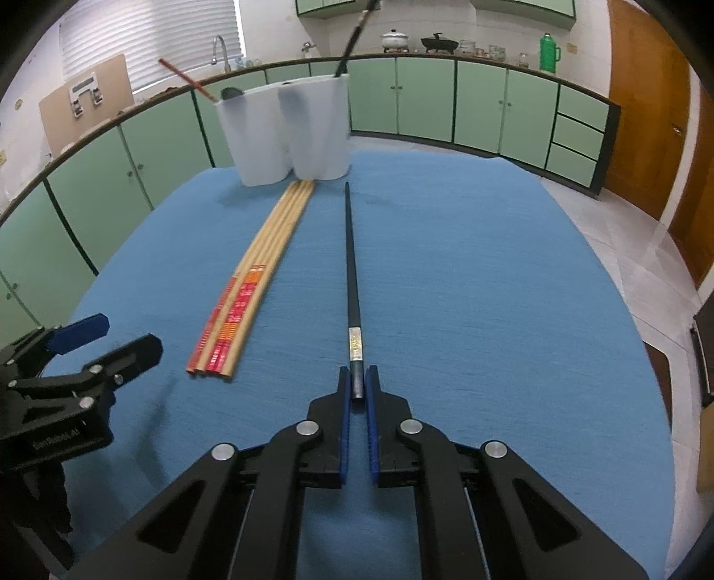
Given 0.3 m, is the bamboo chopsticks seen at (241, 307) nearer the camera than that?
Yes
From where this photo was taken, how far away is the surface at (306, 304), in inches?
The surface at (306, 304) sits about 6.7 in away.
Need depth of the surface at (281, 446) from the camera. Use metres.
Maybe 0.068 m.
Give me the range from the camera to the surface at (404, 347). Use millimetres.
Around 146 mm.
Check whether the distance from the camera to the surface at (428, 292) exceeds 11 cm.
Yes
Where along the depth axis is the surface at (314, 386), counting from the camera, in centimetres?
13.4 cm.
